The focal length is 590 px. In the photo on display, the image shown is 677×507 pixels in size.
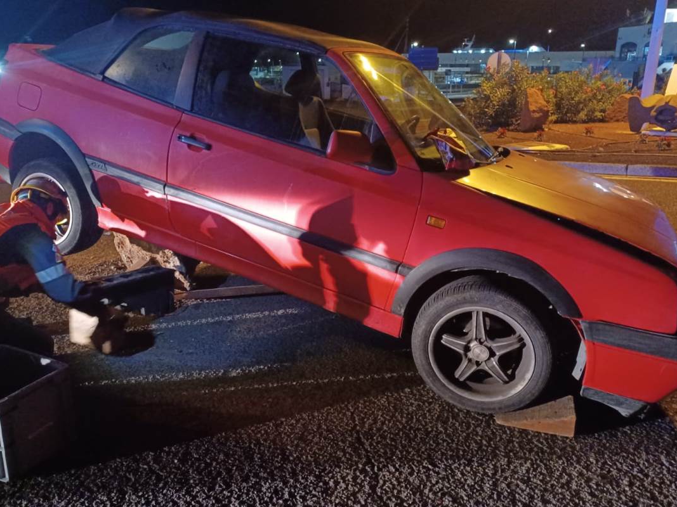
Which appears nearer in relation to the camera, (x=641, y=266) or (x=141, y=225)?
(x=641, y=266)

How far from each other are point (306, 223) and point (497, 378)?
1.24 meters

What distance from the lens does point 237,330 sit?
3.82 m

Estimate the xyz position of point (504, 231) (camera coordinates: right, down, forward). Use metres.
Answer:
(0.77, -0.10, 2.75)

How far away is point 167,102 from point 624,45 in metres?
50.1

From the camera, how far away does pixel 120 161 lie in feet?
11.8

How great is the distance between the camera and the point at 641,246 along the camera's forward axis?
2706 mm

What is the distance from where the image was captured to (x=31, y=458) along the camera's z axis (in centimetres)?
237

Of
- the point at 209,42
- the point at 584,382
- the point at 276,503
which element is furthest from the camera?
the point at 209,42

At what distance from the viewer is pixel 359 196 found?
9.71 feet

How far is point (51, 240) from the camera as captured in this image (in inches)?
113

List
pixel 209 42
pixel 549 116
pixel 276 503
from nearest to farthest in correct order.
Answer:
pixel 276 503 < pixel 209 42 < pixel 549 116

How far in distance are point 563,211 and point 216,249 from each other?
1914mm

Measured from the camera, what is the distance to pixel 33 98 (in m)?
3.91

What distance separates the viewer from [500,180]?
3.09m

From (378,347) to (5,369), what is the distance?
2.06 m

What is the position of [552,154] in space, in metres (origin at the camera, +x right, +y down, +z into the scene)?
(3.84, -1.77, 10.62)

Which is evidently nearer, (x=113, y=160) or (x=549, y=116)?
(x=113, y=160)

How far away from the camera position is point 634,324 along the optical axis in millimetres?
2598

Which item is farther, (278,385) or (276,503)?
(278,385)

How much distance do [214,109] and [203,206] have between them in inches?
22.3

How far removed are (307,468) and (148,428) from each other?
798 millimetres

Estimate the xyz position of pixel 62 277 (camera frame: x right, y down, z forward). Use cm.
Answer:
(-134, 12, 282)
